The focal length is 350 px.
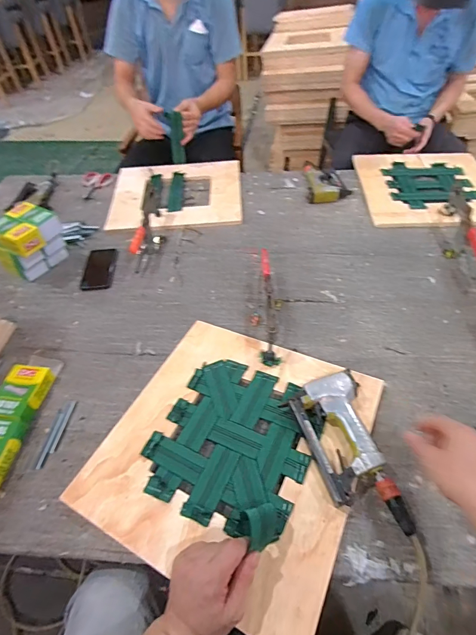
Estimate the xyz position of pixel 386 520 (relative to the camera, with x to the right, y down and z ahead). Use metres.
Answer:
(0.219, 0.301, 0.522)

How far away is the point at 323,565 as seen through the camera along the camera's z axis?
0.471 meters

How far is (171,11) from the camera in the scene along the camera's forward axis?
1.218m

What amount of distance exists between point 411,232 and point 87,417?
944 millimetres

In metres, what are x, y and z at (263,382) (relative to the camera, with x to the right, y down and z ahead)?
(0.048, 0.125, 0.676)

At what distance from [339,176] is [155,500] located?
3.616 ft

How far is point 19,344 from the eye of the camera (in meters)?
0.777

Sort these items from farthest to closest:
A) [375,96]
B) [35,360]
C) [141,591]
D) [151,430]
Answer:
[375,96]
[35,360]
[151,430]
[141,591]

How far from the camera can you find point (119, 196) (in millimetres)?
1186

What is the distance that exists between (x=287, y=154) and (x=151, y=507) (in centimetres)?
202.3

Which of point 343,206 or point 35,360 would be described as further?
point 343,206

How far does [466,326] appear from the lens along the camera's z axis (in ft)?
2.523

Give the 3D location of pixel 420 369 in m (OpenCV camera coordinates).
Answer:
(0.354, 0.102, 0.687)

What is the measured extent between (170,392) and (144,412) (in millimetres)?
60

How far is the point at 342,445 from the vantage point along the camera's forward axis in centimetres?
58.3

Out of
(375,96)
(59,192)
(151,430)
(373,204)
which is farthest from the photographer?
(375,96)

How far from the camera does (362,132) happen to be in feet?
4.751

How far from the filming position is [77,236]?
1026 millimetres

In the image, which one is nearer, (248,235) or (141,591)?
(141,591)

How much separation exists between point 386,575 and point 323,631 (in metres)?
0.508

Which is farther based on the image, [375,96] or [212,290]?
[375,96]

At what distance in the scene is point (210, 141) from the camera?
4.860 feet

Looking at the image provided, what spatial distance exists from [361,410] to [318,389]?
3.44 inches
